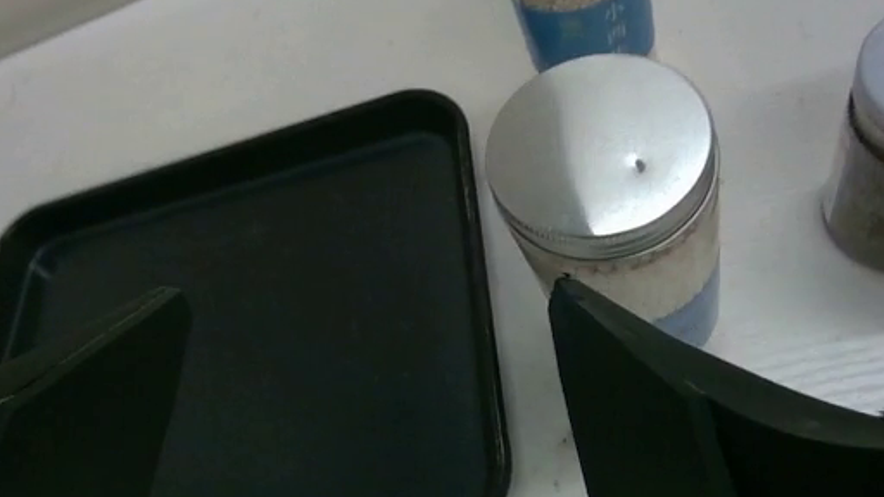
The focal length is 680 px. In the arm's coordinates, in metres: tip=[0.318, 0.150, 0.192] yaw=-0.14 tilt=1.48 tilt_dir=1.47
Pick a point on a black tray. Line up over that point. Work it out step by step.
Black tray: pixel (339, 442)
Spot straight below the gripper: (548, 474)
Error right in the picture ≈ -0.096 m
Error up in the picture ≈ 0.024 m
Picture right, in the arm's axes = (cos(yaw), sin(yaw)) = (cos(-0.14), sin(-0.14)) = (0.990, -0.140)
Picture up, in the arm's axes = (-sin(yaw), cos(yaw)) = (0.140, 0.990)
Move = error right × picture right + error up × picture up = -0.096 × (0.990, -0.140) + 0.024 × (0.140, 0.990) = (-0.092, 0.037) m
New position = tip + move = (0.318, 0.150) + (-0.092, 0.037) = (0.226, 0.187) m
Length of the move = √((-0.092)² + 0.037²) = 0.099 m
Lined up already (within 0.02 m)? 0.099 ≥ 0.02, so no
